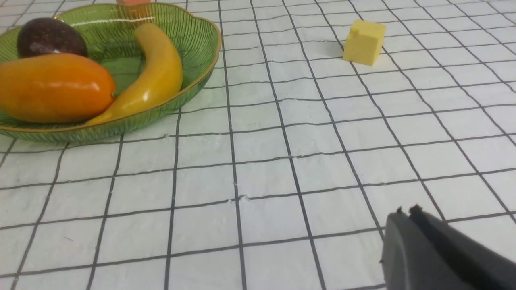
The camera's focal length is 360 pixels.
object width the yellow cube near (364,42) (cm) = 4
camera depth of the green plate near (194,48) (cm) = 43
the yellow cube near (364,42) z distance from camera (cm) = 40
